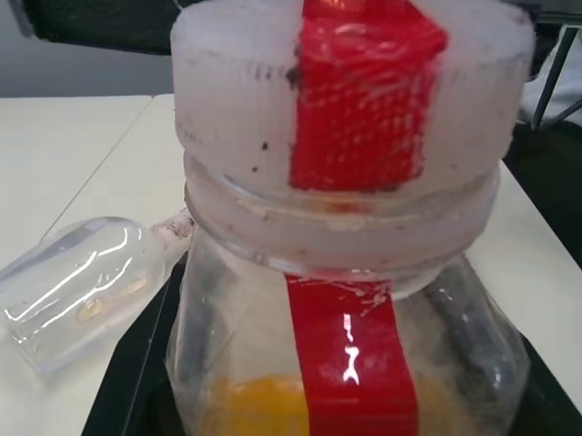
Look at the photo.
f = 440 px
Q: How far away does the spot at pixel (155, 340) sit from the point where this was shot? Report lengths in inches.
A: 2.6 inches.
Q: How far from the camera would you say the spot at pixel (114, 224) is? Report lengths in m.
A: 0.230 meters.
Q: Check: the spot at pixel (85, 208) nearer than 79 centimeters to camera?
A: Yes.
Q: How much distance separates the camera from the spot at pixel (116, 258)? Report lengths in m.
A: 0.225 meters.
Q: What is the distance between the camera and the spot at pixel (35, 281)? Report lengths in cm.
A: 20.5 centimeters.
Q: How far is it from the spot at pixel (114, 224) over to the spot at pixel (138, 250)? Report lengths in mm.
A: 19 millimeters.
